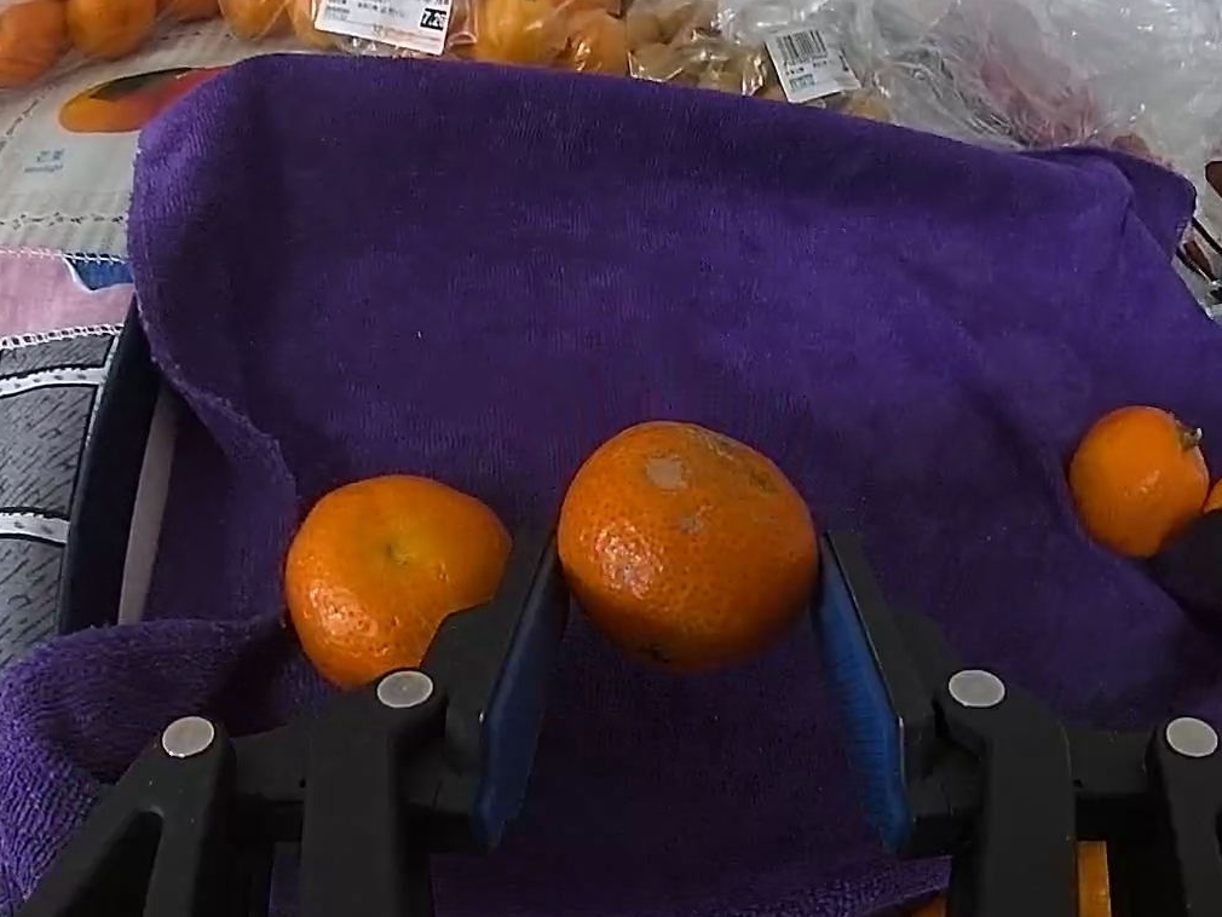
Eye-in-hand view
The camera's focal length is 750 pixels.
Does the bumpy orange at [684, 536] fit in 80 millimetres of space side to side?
Yep.

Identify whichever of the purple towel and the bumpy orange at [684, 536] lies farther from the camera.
purple towel

